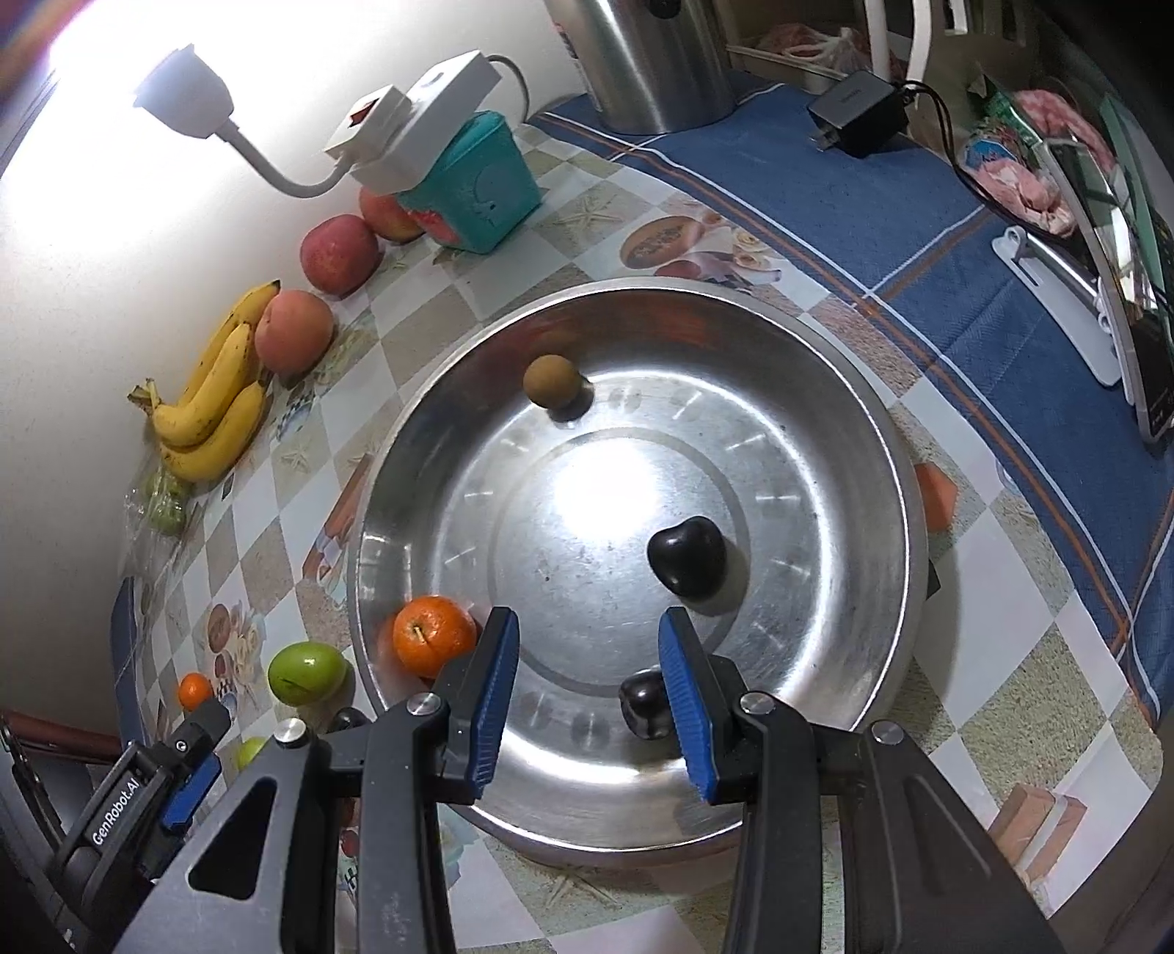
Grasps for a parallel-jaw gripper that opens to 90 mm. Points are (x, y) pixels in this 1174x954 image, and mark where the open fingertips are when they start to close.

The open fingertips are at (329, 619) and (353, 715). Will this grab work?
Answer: No

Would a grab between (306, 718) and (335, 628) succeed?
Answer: Yes

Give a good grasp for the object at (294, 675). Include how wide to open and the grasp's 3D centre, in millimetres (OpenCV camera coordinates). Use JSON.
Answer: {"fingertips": [[310, 630], [330, 723]], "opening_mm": 55, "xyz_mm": [-149, 96, 208]}

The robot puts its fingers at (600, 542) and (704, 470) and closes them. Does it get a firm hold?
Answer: No

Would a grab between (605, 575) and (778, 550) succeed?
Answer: Yes

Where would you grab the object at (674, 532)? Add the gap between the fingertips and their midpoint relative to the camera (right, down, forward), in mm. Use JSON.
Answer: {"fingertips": [[640, 601], [746, 522]], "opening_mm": 50, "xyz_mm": [41, 21, 163]}

